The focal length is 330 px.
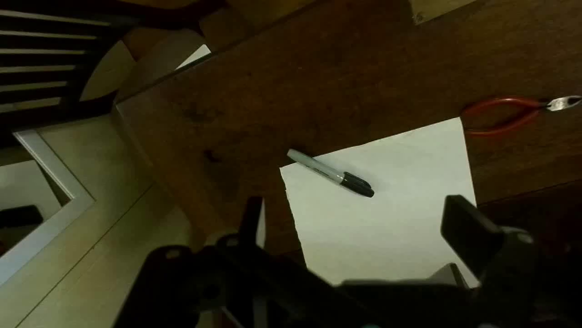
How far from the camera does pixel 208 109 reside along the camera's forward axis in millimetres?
464

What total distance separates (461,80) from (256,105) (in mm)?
256

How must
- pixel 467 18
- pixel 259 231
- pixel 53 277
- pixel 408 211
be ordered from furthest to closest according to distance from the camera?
pixel 53 277
pixel 408 211
pixel 467 18
pixel 259 231

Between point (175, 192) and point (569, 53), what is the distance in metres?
0.552

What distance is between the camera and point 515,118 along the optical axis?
407mm

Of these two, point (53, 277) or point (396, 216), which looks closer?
point (396, 216)

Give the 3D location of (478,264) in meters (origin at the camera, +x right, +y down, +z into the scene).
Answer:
(0.073, 0.039, 0.131)

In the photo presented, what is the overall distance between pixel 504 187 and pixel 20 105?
762mm

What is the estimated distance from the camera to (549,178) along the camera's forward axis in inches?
17.20

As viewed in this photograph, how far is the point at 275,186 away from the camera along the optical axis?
1.682ft

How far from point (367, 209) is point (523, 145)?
0.715 ft

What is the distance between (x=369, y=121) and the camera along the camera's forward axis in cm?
43.8

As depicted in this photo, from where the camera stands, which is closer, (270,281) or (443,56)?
(270,281)

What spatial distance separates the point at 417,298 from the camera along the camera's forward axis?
90 mm

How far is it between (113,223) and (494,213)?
2.583 ft

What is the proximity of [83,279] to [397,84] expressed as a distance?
2.386 ft

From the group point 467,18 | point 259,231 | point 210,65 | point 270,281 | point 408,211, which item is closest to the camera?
point 270,281

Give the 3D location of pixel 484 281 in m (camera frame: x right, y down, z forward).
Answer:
(0.051, 0.031, 0.088)

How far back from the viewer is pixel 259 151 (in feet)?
1.595

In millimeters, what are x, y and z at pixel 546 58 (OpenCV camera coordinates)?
(281, -119, 370)

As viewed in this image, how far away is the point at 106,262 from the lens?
765 millimetres

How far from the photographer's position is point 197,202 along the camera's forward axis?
551mm

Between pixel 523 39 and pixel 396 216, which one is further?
pixel 396 216
